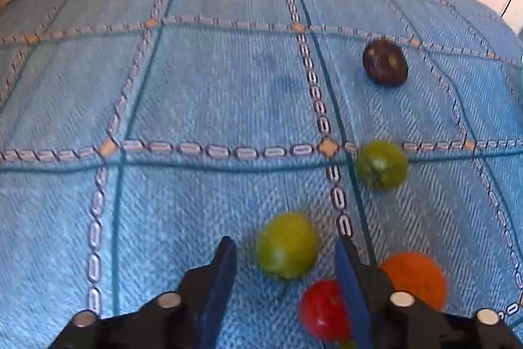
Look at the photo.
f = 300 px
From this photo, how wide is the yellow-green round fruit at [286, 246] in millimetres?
30mm.
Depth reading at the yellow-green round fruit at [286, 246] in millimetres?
120mm.
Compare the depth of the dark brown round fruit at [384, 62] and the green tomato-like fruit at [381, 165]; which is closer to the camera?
The green tomato-like fruit.
